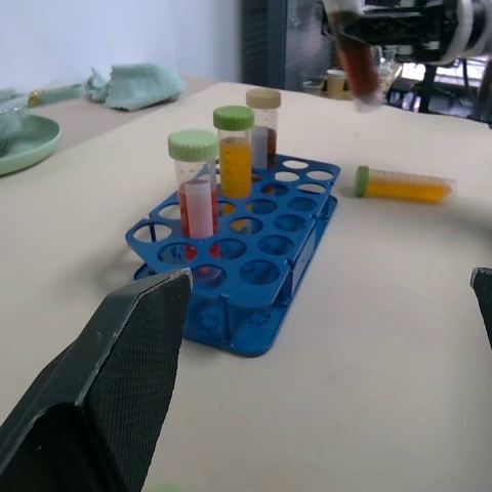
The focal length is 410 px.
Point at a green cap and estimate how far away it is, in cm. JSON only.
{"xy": [194, 146], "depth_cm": 26.3}
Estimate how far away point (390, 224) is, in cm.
42.5
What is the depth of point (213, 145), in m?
0.272
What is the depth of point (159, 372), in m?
0.079
